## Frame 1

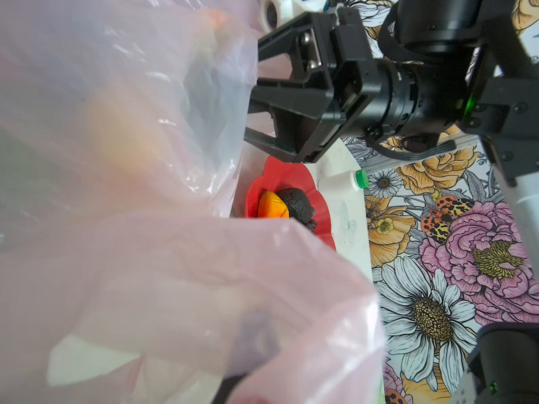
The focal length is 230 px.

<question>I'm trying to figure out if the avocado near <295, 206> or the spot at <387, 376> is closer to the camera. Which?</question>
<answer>The avocado near <295, 206> and the spot at <387, 376> differ in depth, and the closer of them is the avocado near <295, 206>.</answer>
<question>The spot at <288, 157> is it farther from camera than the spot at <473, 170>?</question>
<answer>Nope</answer>
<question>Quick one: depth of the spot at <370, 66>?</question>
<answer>From the lens, the spot at <370, 66> is about 0.152 m away.</answer>
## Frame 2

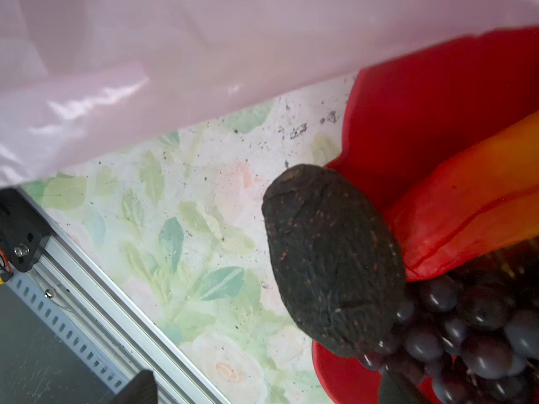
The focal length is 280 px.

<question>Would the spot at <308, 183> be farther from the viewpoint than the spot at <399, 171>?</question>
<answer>Nope</answer>
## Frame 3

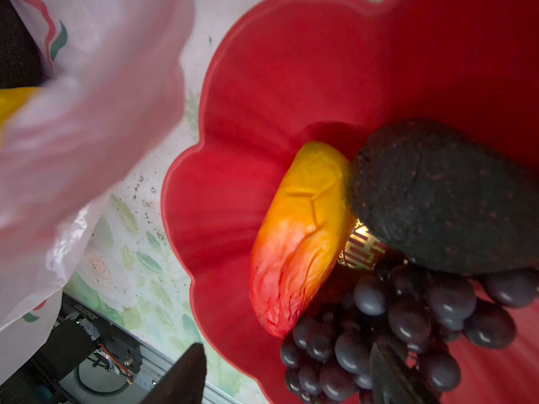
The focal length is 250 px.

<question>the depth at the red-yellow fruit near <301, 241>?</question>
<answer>Seen from the camera, the red-yellow fruit near <301, 241> lies at a depth of 0.125 m.</answer>
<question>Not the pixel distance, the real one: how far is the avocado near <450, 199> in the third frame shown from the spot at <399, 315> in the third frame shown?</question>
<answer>The straight-line distance between the avocado near <450, 199> in the third frame shown and the spot at <399, 315> in the third frame shown is 0.060 m.</answer>
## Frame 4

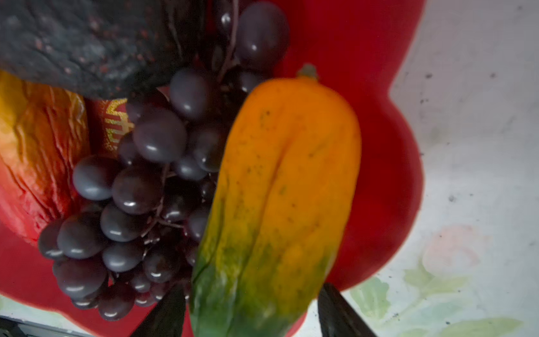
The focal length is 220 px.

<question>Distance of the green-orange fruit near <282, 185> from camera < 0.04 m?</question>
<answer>Nope</answer>
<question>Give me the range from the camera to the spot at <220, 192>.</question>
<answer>Along the camera's viewing axis, the spot at <220, 192> is 0.071 m out.</answer>
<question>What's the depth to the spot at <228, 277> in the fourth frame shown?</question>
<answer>The camera depth at the spot at <228, 277> in the fourth frame shown is 0.071 m.</answer>
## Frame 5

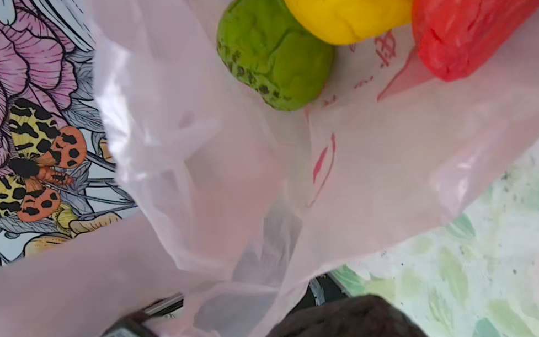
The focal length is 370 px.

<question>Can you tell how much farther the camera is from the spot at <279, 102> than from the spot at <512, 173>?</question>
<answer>The camera's distance to the spot at <279, 102> is greater than its distance to the spot at <512, 173> by 0.085 m.</answer>
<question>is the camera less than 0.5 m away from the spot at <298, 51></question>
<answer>Yep</answer>
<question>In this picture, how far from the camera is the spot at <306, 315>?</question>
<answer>The camera depth at the spot at <306, 315> is 0.083 m.</answer>
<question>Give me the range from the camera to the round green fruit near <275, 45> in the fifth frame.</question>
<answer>The round green fruit near <275, 45> in the fifth frame has a depth from the camera of 0.230 m.</answer>
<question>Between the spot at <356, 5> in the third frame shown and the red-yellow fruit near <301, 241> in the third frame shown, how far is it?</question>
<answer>The 3D distance between the red-yellow fruit near <301, 241> in the third frame shown and the spot at <356, 5> in the third frame shown comes to 0.090 m.</answer>
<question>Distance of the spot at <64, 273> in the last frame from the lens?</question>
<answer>Looking through the camera, the spot at <64, 273> in the last frame is about 0.173 m away.</answer>
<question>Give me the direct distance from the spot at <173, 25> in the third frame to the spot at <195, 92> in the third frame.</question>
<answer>Taking depth into account, the spot at <173, 25> in the third frame and the spot at <195, 92> in the third frame are 0.036 m apart.</answer>
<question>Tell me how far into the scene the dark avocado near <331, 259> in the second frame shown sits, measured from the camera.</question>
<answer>The dark avocado near <331, 259> in the second frame shown lies at roughly 0.100 m from the camera.</answer>
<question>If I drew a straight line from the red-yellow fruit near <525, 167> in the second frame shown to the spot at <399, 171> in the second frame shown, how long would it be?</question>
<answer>The spot at <399, 171> in the second frame shown lies at a distance from the red-yellow fruit near <525, 167> in the second frame shown of about 0.048 m.</answer>
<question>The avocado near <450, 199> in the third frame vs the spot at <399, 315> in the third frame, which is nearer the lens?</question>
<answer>Of the avocado near <450, 199> in the third frame and the spot at <399, 315> in the third frame, the lower depth value goes to the avocado near <450, 199> in the third frame.</answer>
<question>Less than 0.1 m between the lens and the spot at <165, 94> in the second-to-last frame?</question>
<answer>Yep</answer>
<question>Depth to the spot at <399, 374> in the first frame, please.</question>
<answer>In camera coordinates, the spot at <399, 374> in the first frame has a depth of 0.689 m.</answer>
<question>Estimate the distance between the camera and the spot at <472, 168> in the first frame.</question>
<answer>Seen from the camera, the spot at <472, 168> in the first frame lies at a depth of 0.765 m.</answer>
